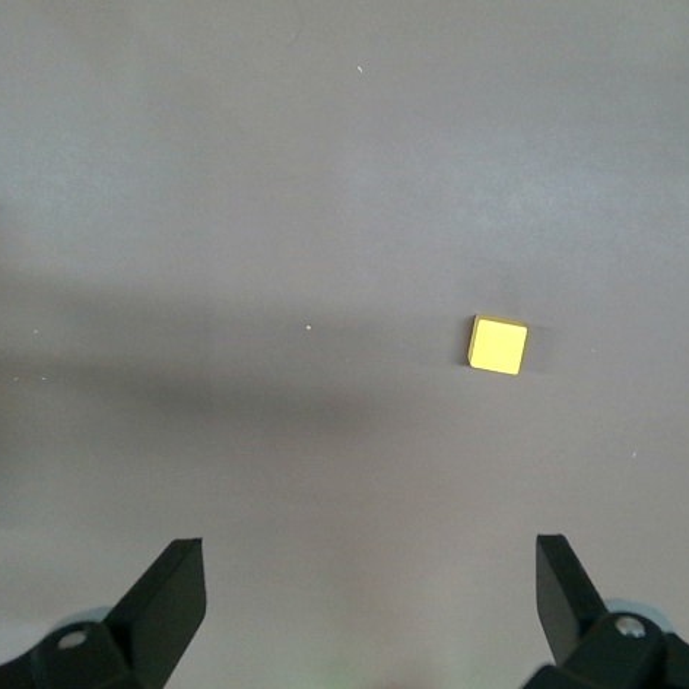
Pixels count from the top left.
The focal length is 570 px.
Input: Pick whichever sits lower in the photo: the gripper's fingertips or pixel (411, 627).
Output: Pixel (411, 627)
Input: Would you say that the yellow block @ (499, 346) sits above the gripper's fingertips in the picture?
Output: Yes
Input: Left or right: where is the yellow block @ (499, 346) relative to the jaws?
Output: Right
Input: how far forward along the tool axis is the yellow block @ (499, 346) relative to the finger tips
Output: 41.2cm
